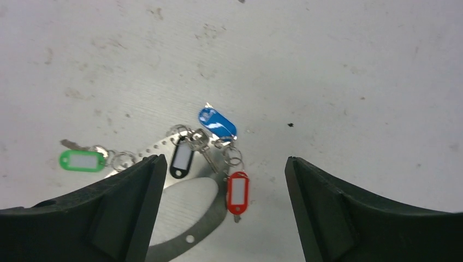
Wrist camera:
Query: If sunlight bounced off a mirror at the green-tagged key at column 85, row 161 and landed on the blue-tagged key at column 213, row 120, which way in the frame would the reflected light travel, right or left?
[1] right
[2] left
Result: 1
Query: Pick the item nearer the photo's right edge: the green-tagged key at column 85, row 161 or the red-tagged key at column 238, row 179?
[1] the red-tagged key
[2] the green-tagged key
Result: 1
